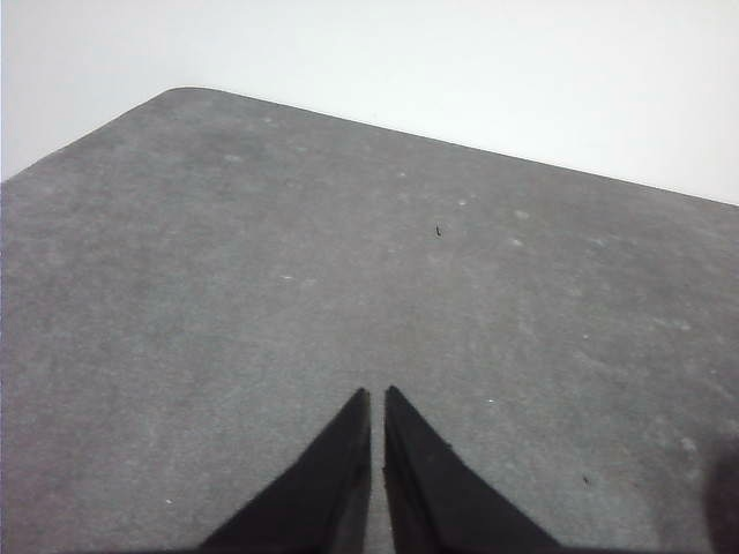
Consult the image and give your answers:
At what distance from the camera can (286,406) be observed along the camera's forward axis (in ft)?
0.89

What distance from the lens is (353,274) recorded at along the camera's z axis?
0.39m

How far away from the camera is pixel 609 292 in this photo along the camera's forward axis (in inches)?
17.57

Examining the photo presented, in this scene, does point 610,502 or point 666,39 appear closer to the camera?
point 610,502

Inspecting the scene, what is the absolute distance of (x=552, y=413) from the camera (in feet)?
1.01

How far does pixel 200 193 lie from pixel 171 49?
0.33 meters

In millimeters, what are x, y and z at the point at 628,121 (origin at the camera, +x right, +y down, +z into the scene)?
(323, -201, 680)

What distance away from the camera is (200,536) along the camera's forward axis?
0.21m

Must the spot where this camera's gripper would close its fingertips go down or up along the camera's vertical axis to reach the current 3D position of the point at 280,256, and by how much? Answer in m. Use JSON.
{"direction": "up", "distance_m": 0.045}

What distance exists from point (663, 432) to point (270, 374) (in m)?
0.23

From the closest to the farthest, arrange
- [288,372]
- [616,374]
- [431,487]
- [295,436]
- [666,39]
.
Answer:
[431,487], [295,436], [288,372], [616,374], [666,39]

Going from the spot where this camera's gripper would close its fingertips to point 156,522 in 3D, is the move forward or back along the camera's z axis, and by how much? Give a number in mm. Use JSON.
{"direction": "forward", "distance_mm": 87}

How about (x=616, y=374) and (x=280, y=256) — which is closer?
(x=616, y=374)

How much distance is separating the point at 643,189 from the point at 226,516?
68.3cm

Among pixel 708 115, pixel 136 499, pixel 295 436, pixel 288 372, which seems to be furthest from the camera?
pixel 708 115

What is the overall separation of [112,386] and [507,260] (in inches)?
12.67

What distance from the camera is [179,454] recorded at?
0.781 ft

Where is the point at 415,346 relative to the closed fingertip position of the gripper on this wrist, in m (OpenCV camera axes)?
(0.023, 0.015, 0.212)

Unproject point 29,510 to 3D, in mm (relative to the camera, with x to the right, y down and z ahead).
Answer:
(-135, 91, 203)

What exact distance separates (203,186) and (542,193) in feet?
1.25

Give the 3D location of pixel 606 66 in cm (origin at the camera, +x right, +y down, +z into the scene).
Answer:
(27.9, -25.8, 64.4)

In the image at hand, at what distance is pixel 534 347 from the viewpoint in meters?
0.36

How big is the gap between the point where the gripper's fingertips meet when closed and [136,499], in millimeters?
150

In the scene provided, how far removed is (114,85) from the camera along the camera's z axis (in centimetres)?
69.3

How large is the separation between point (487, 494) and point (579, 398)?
273mm

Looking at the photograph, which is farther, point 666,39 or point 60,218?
point 666,39

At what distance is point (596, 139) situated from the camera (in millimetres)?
696
